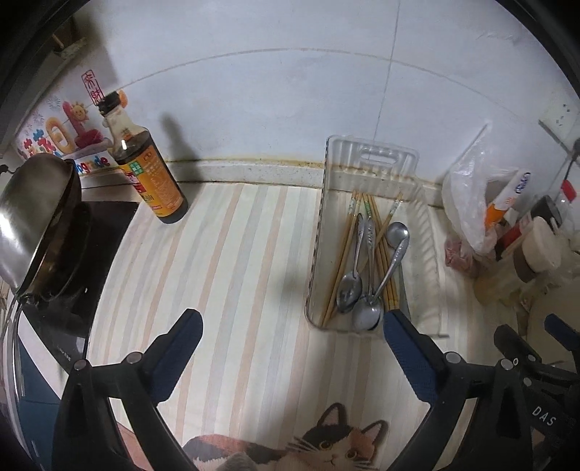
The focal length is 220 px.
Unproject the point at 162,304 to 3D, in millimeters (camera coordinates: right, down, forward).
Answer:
(-188, 93, 278)

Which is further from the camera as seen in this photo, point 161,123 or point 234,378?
point 161,123

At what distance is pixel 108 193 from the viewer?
40.0cm

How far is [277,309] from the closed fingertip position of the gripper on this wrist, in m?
0.15

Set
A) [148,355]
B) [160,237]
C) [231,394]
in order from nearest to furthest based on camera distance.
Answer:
[148,355] < [231,394] < [160,237]

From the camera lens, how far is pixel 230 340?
25.6 cm

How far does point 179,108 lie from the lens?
0.864 ft

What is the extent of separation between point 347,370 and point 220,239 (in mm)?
255

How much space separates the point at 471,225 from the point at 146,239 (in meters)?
0.50

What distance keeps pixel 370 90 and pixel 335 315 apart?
11.21 inches

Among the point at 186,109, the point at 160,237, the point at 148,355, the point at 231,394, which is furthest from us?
the point at 160,237

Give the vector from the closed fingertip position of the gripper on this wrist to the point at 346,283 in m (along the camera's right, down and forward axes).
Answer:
(0.072, 0.021, 0.154)

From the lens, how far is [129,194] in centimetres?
39.0

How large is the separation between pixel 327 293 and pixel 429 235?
0.20m

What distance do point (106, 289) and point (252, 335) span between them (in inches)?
11.09

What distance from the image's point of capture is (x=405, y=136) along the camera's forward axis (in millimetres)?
257

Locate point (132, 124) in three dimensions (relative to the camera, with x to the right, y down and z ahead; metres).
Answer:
(-0.211, -0.154, 0.210)

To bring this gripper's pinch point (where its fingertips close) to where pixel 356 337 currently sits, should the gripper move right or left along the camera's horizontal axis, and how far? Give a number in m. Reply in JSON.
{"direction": "right", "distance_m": 0.082}

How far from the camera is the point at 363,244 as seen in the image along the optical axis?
312 mm

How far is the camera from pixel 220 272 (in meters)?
0.30

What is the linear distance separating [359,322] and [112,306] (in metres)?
0.39

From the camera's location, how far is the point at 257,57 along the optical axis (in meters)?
0.20

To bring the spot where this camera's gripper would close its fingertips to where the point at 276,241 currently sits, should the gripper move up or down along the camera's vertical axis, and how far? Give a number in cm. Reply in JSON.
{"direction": "up", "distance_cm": 3.4}

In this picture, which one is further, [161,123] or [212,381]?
[161,123]

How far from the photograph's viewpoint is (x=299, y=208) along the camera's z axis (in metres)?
0.35

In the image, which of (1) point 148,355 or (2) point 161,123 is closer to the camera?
(1) point 148,355

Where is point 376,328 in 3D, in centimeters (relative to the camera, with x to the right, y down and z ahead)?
(10.8, 11.1, 25.6)
